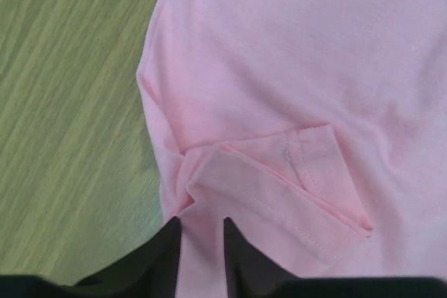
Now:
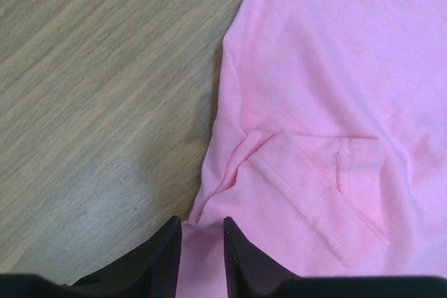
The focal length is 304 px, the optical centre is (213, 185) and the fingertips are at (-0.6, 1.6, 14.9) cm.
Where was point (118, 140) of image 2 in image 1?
[86, 183]
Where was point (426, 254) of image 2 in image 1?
[424, 236]
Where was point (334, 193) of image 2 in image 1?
[294, 192]
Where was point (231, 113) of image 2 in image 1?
[160, 141]
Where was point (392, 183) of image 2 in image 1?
[361, 166]
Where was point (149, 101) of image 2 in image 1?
[100, 144]
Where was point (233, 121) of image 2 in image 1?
[164, 147]
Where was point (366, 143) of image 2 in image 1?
[314, 133]
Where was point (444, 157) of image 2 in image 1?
[419, 124]
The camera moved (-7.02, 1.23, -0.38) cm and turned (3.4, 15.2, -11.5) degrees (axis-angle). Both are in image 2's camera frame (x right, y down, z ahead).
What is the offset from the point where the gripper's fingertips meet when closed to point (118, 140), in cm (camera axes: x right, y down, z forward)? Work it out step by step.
In image 1: (86, 183)
Lens distortion: small
Corrected for the turn = (86, 183) rotated by (-3.4, -15.2, 11.5) degrees = (-21, 164)
Shift in x = -21 − 118 = -139 px
Pixels from centre = -21 − 213 = -234 px
Depth = (focal length × move right − pixels from centre × move ahead) / shift = (304 × (-7.02) − (-234) × (-0.38)) / (-139) = (-2134.08 − 88.92) / (-139) = -2223 / (-139) = 16.0 cm
Right of the camera = (x − centre x) × depth / focal length = (118 − 213) × 16.0 / 304 = -5.0 cm
Down from the camera = (y − centre y) × depth / focal length = (140 − 185) × 16.0 / 304 = -2.4 cm
From the fingertips = (right, down, depth) − fingertips = (-5.0, -2.4, 16.0) − (-0.6, 1.6, 14.9) = (-4.4, -4.0, 1.1) cm
If I closed now, would that point be between the fingertips? no
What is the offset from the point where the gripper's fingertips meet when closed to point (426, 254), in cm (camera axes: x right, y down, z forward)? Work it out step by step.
In image 1: (424, 236)
Lens distortion: small
Corrected for the turn = (424, 236) rotated by (-3.4, -15.2, 11.5) degrees = (310, 276)
Shift in x = 310 − 426 = -116 px
Pixels from centre = 310 − 213 = 97 px
Depth = (focal length × move right − pixels from centre × move ahead) / shift = (304 × (-7.02) − 97 × (-0.38)) / (-116) = (-2134.08 − (-36.86)) / (-116) = -2097.22 / (-116) = 18.1 cm
Right of the camera ≈ 12.9 cm
Down from the camera ≈ 4.1 cm
From the fingertips = (right, down, depth) − fingertips = (12.9, 4.1, 18.1) − (-0.6, 1.6, 14.9) = (13.5, 2.5, 3.2) cm
If I closed now, would that point be between the fingertips? no
